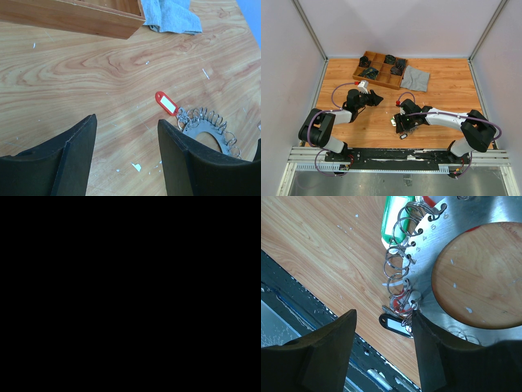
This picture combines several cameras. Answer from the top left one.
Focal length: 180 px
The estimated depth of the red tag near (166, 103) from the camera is 29.2 cm.
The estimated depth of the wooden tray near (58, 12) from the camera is 19.8 cm.
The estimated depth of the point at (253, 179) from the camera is 4.1 cm.
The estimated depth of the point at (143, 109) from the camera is 26.4 cm.
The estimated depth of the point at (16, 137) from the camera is 17.0 cm.
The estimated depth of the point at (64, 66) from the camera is 21.8 cm.
